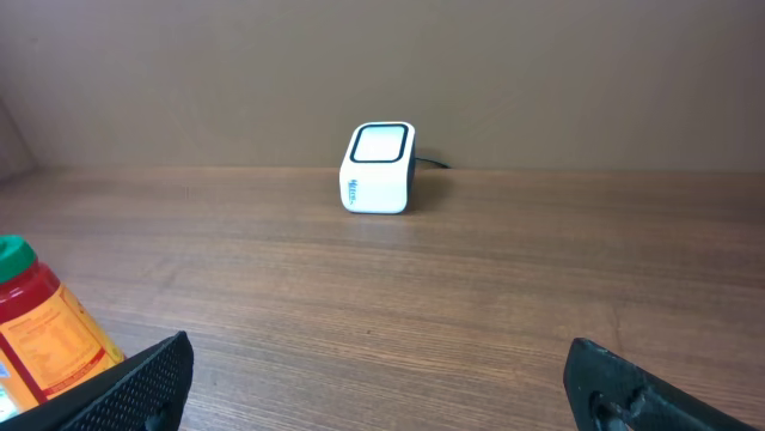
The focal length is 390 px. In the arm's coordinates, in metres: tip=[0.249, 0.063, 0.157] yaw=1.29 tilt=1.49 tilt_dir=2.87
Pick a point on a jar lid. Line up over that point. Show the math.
Jar lid: pixel (19, 247)
Going straight down, the gripper lands: below the picture
Error right in the picture ≈ -0.211 m
Error up in the picture ≈ 0.114 m
Picture right, in the arm's axes = (cos(yaw), sin(yaw)) = (cos(1.29), sin(1.29)) = (0.277, 0.961)
Picture up, in the arm's axes = (-sin(yaw), cos(yaw)) = (-0.961, 0.277)
Move = error right · picture right + error up · picture up = -0.211 · (0.277, 0.961) + 0.114 · (-0.961, 0.277) = (-0.168, -0.171) m
Target = tip + move = (0.249, 0.063) + (-0.168, -0.171) = (0.081, -0.108) m
Length of the move = √((-0.168)² + (-0.171)²) = 0.240 m
Lined up before the move (within 0.02 m)? 0.240 ≥ 0.02, so no
